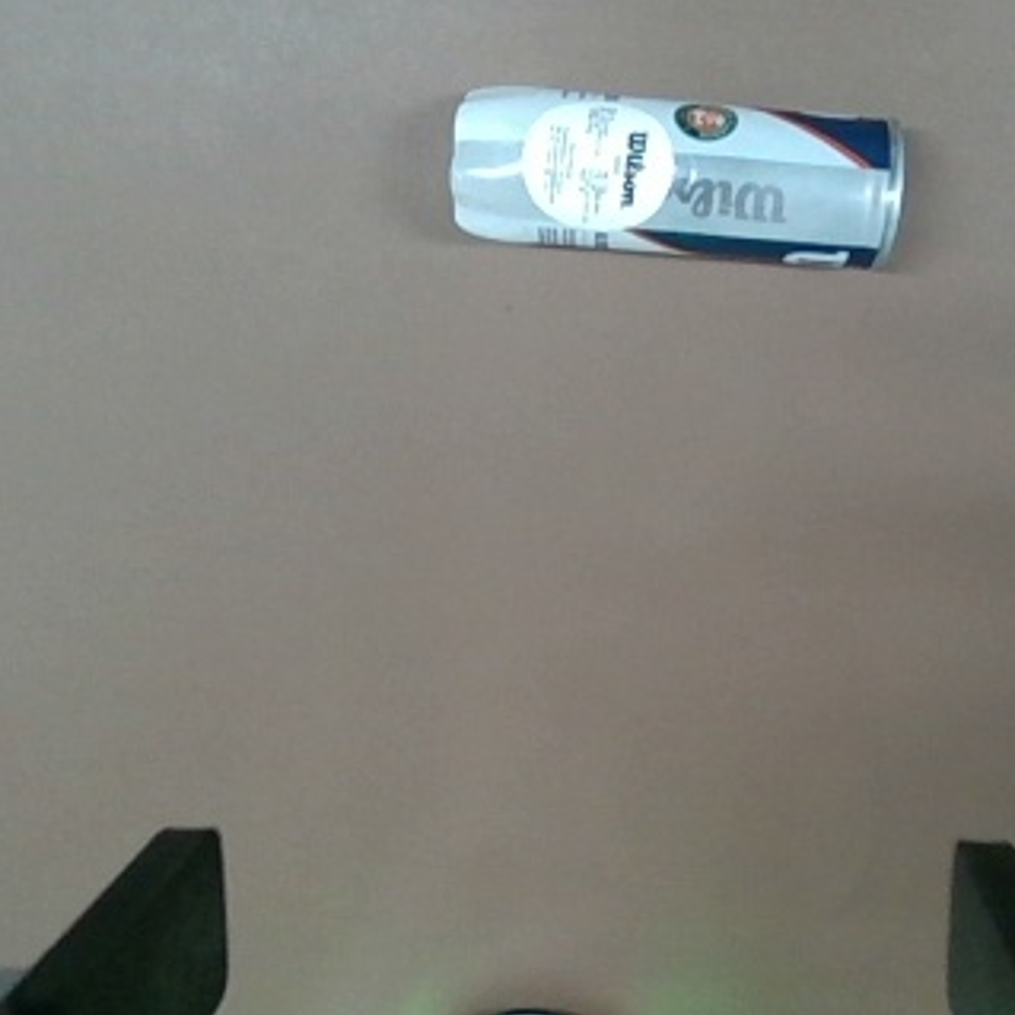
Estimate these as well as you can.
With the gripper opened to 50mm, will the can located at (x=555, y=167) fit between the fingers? No.
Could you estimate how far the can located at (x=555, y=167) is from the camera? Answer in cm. Seen from the camera, the can located at (x=555, y=167) lies at a depth of 57.5cm.
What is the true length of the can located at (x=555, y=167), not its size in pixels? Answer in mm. Based on the photo, the length of the can located at (x=555, y=167) is estimated at 211mm.
